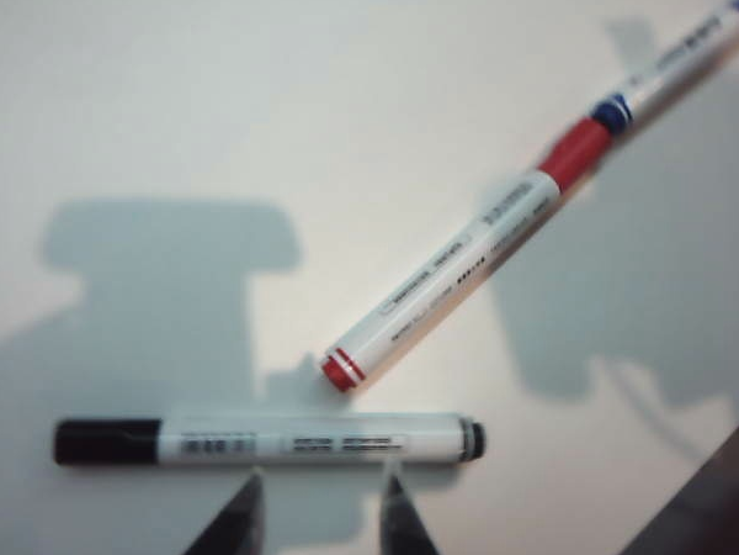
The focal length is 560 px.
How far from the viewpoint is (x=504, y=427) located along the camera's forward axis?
21.9 cm

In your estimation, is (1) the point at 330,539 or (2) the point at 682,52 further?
(2) the point at 682,52

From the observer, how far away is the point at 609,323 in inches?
9.04

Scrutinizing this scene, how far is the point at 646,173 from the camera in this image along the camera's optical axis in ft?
0.778

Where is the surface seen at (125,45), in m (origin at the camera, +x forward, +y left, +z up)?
(0.206, 0.089, 0.085)

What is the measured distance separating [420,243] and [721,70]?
161 mm

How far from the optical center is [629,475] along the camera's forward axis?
8.94 inches

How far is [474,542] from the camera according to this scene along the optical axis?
214mm

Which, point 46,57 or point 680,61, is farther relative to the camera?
point 680,61

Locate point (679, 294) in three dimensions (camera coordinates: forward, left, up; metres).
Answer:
(0.236, -0.131, -0.007)

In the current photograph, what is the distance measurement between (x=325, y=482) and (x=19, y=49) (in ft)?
0.622

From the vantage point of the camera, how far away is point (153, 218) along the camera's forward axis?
0.663 feet

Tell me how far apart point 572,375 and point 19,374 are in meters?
0.202

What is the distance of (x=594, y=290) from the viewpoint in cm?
23.0

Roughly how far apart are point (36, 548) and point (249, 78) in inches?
7.04

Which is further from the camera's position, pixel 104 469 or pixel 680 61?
pixel 680 61

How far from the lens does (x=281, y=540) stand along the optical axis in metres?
0.201

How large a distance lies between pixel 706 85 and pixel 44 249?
0.906 ft

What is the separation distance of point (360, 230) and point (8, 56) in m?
0.139

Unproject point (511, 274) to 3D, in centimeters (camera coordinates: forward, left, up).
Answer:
(22.4, -5.7, 0.1)

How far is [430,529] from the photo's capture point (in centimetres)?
21.1
